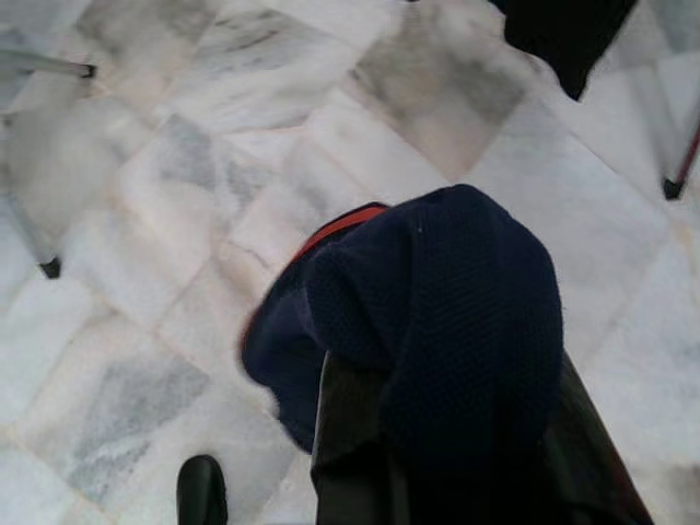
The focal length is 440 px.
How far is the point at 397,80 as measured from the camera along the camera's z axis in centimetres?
85.0

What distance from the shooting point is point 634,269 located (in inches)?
27.31

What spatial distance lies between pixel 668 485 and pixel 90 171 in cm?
108.3

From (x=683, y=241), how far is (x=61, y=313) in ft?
3.392

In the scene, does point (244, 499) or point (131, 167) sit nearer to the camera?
point (244, 499)

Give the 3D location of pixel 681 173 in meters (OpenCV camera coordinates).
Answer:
(0.514, -0.136, 0.689)

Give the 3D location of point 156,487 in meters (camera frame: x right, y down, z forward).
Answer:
(-0.290, 0.337, 0.656)

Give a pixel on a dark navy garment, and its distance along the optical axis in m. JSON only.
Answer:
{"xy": [439, 328], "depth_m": 0.056}

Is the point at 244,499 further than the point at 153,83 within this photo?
No

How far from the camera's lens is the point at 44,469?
681mm

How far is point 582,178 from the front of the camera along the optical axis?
747mm

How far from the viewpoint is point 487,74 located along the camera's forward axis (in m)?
0.836

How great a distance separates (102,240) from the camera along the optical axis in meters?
0.802

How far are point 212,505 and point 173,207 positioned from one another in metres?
0.497

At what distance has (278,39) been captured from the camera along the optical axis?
910 mm

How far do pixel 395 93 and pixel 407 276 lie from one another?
2.772 ft

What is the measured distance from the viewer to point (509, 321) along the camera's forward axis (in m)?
0.058

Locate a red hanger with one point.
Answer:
(341, 225)
